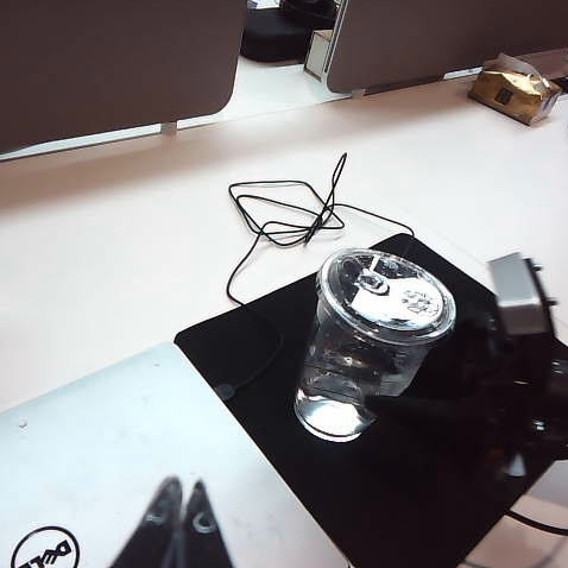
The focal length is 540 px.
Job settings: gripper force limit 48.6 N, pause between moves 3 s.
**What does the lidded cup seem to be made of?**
It seems to be made of clear plastic.

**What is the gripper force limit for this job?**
The gripper force limit is 48.6 N.

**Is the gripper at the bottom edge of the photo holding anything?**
No, the two dark fingertips at the bottom edge are close together with nothing visible between them.

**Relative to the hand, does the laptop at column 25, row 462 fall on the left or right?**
Left

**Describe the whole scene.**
A white desk holds a silver Dell laptop, a black mat with a clear lidded cup on it, and a loosely tangled black cable. A dark mechanical device reaches in from the right, and a shiny gold packet sits near the back. Dark divider panels stand along the far side of the desk.

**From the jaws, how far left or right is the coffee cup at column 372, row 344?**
Right by 9.4 centimetres

